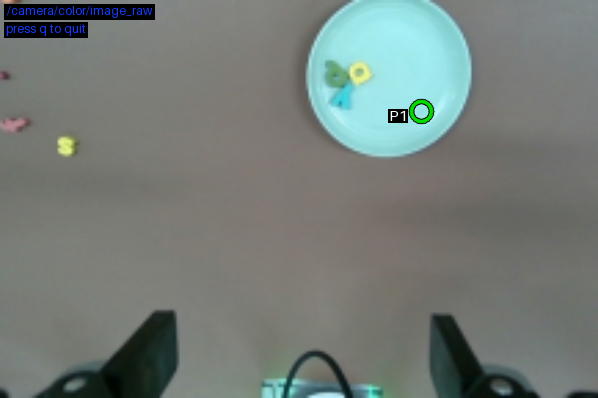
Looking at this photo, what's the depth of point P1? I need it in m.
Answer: About 0.556 meters.
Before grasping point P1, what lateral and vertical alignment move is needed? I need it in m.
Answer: 0.127 meters right; 0.085 meters up.
